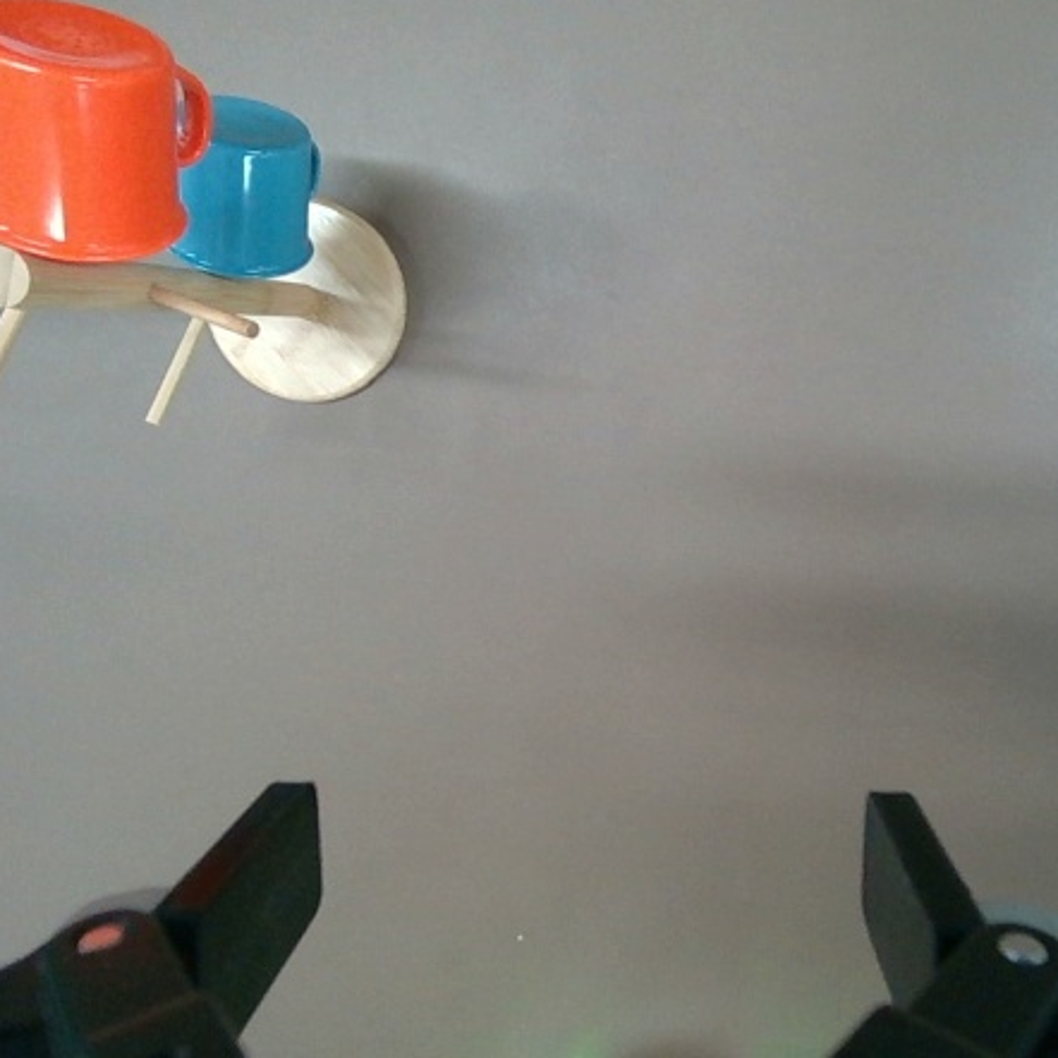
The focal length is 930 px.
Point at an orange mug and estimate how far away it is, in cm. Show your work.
Location: (77, 125)
Edge pixels: (81, 5), (81, 259)
Apparent span = 259 - 5 = 254 px
Actual span ≈ 9.2 cm
Depth = focal length * actual span / apparent span = 930 * 9.2 / 254 = 33.7 cm
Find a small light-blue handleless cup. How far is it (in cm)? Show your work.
Location: (252, 183)
Edge pixels: (238, 275), (260, 102)
Apparent span = sqrt((260 - 238)^2 + (275 - 102)^2) = 174 px
Actual span ≈ 8.9 cm
Depth = focal length * actual span / apparent span = 930 * 8.9 / 174 = 47.6 cm
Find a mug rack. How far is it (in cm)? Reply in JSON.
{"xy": [312, 338], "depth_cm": 60.8}
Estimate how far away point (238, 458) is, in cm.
63.5
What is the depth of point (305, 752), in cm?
67.0
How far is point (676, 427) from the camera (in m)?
0.625
